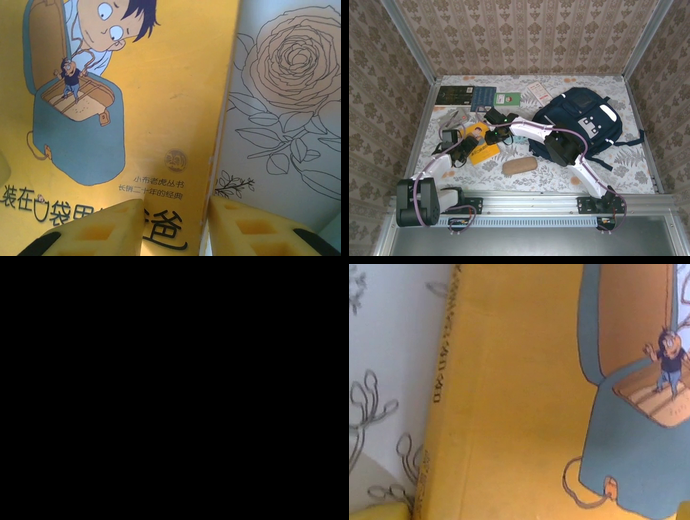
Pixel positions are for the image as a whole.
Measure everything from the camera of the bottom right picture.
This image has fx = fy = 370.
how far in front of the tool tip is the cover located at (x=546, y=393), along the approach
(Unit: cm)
approximately 1.3 centimeters

